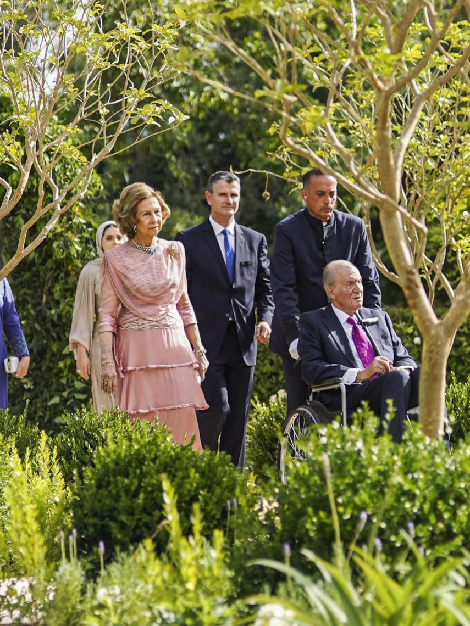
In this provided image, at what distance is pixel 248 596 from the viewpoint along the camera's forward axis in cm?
618

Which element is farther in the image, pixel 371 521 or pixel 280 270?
pixel 280 270

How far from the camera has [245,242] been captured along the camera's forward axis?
12.7 m

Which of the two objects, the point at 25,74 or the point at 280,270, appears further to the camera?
the point at 25,74

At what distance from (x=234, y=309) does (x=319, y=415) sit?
8.29 feet

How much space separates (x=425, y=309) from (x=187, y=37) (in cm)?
1554

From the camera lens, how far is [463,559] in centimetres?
591

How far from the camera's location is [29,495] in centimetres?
859

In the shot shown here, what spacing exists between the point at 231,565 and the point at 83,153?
13709 millimetres

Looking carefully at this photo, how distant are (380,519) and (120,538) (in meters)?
1.32

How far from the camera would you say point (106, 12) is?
71.1 feet

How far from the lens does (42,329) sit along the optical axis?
50.0ft

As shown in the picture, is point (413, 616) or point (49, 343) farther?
point (49, 343)

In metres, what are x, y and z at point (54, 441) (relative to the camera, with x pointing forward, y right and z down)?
(9.71, -0.92, 0.66)

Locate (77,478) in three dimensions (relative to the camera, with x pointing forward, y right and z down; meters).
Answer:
(7.55, -0.62, 0.66)

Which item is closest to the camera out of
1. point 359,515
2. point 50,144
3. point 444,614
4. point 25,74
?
point 444,614

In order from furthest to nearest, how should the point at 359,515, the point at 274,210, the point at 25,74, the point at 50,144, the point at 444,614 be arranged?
the point at 274,210
the point at 25,74
the point at 50,144
the point at 359,515
the point at 444,614

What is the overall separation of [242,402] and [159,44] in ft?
7.89

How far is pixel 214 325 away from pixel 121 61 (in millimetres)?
11208

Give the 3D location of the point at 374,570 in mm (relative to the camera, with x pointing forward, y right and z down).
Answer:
(5468, 401, 742)

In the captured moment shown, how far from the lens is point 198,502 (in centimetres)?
715

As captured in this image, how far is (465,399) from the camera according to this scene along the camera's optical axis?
12682 mm

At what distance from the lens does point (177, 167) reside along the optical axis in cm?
2671
